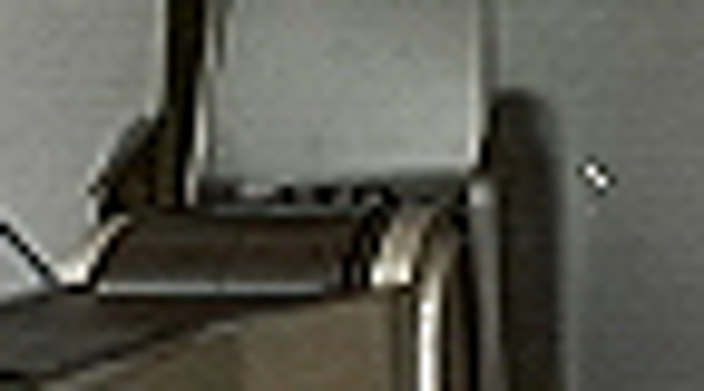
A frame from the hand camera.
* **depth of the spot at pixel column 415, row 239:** 35.4 cm
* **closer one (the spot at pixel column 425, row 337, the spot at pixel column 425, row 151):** the spot at pixel column 425, row 337
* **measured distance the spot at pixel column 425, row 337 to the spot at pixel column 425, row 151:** 13.7 cm
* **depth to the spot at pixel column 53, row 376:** 20.1 cm
